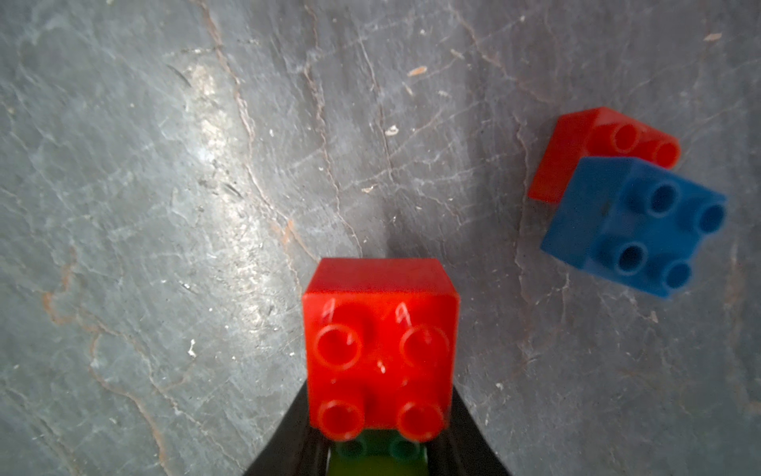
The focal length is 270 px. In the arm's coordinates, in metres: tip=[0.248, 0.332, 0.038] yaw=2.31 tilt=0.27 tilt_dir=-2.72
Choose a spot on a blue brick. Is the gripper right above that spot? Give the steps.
Blue brick: pixel (635, 217)
Where the gripper would land: (376, 383)
Error right in the picture ≈ 0.071 m
Error up in the picture ≈ 0.058 m
Picture right, in the arm's axes = (cos(yaw), sin(yaw)) = (cos(2.31), sin(2.31)) = (-0.674, 0.739)
Picture up, in the arm's axes = (-sin(yaw), cos(yaw)) = (-0.739, -0.674)
Move = error right · picture right + error up · picture up = 0.071 · (-0.674, 0.739) + 0.058 · (-0.739, -0.674) = (-0.091, 0.013) m
New position = tip + move = (0.248, 0.332) + (-0.091, 0.013) = (0.157, 0.345) m
Length of the move = √((-0.091)² + 0.013²) = 0.092 m
Lined up (within 0.02 m)? 0.092 ≥ 0.02, so no
